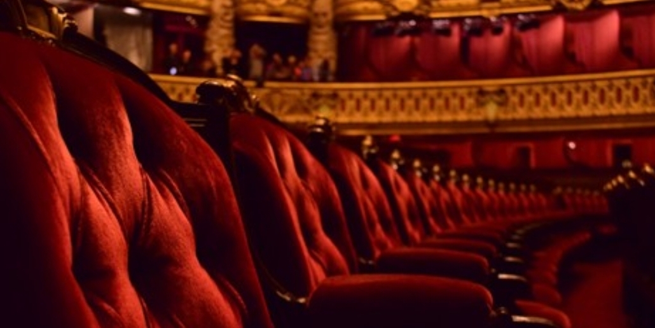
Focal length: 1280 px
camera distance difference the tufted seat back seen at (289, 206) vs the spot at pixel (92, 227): 1.09 m
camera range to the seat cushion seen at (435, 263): 4.94 m
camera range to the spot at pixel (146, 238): 3.13 m
